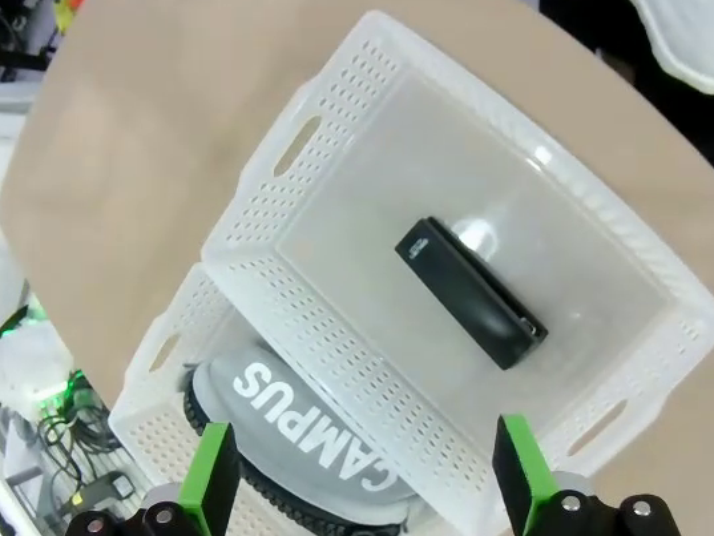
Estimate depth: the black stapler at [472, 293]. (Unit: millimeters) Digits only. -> 296
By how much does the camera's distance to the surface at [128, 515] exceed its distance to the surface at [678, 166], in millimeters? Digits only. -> 450
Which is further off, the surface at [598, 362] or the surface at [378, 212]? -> surface at [378, 212]
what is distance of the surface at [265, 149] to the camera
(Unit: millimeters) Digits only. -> 312
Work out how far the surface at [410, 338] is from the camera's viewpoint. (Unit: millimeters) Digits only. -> 362
